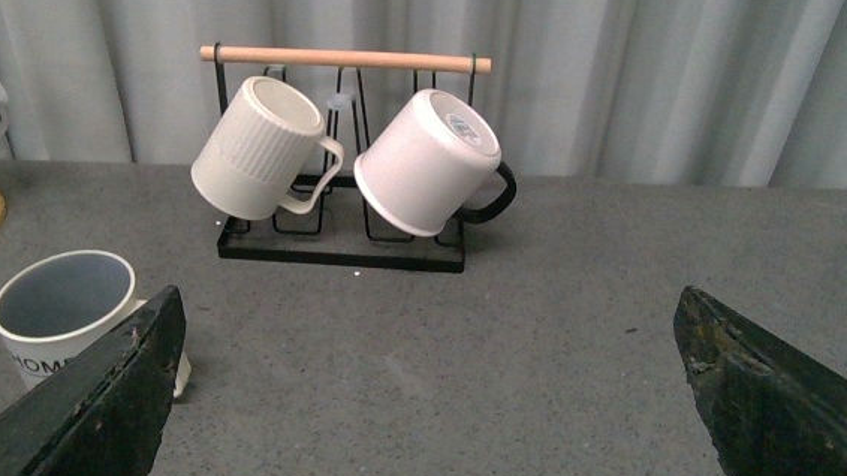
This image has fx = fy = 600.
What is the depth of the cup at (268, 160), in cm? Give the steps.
Actual span ≈ 11.7 cm
Endpoints: (234, 216), (308, 98)
Span in pixels = √((308 - 234)² + (216 - 98)²) = 139 px
Depth = focal length × actual span / span in pixels = 600 × 11.7 / 139 = 50.5 cm
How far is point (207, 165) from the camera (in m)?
0.492
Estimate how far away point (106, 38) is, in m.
0.645
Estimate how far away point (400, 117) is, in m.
0.475
